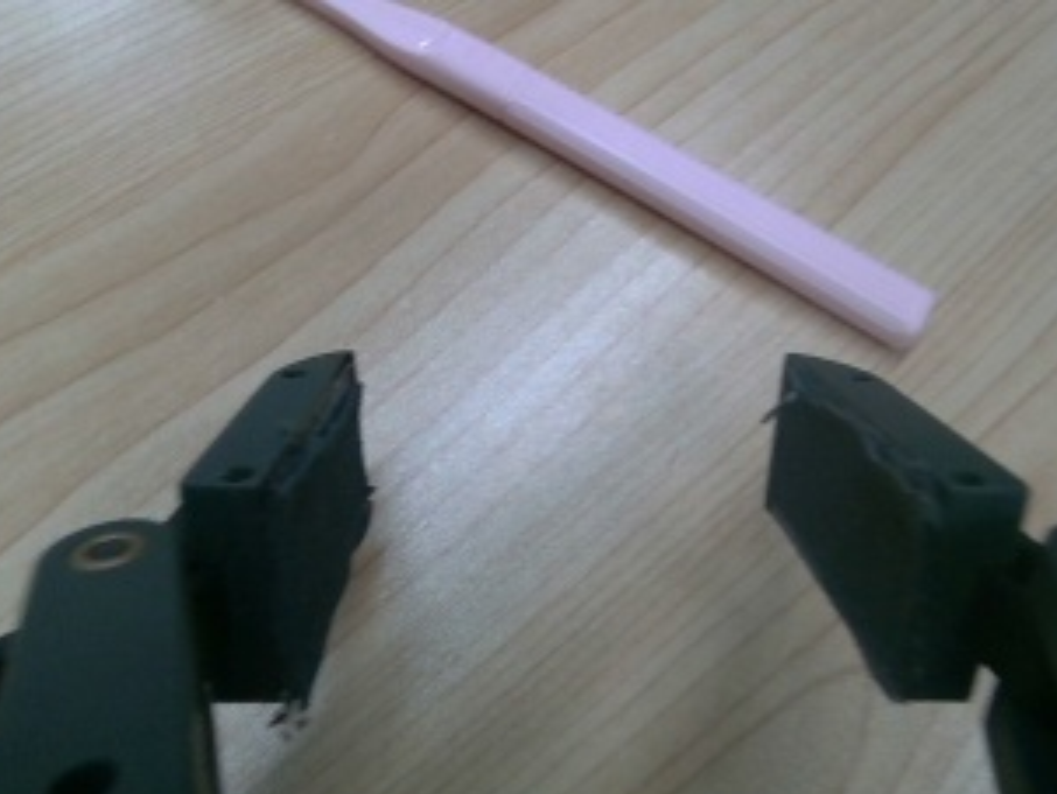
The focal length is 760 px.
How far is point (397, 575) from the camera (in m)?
0.113
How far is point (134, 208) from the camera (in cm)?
13.4
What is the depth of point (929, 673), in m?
0.076
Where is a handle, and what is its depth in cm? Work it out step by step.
Location: (656, 166)
Edge pixels: (602, 179), (634, 125)
Size in the image = √((634 - 602)² + (179 - 125)²) = 63 px
Physical size ≈ 1.2 cm
Depth = focal length · physical size / size in the image = 760 · 1.2 / 63 = 14.5 cm
